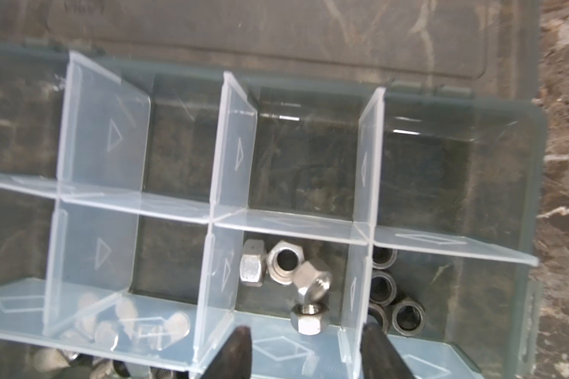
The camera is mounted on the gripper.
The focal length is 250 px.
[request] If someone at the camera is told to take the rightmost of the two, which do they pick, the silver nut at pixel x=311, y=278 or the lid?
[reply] the lid
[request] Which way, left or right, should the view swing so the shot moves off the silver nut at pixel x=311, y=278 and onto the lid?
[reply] right
